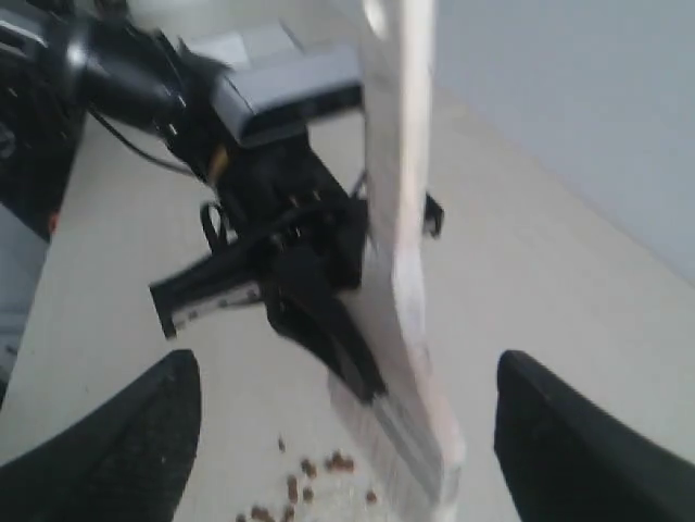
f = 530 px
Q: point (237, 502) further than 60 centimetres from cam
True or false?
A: False
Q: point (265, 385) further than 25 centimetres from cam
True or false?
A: True
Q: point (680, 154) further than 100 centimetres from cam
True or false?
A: False
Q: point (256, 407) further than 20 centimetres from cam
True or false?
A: True
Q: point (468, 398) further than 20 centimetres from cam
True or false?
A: True
